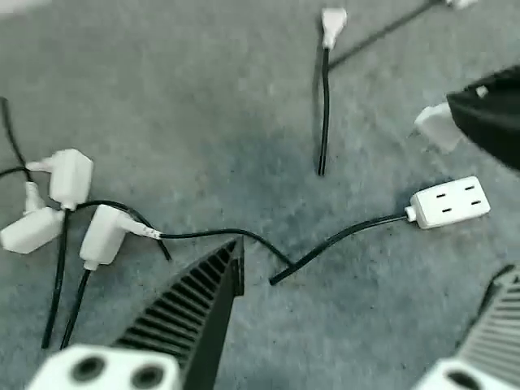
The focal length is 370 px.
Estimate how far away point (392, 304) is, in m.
0.28
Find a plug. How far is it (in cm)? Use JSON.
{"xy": [457, 201], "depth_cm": 27.0}
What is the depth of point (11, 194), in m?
0.36
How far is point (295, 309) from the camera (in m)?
0.29
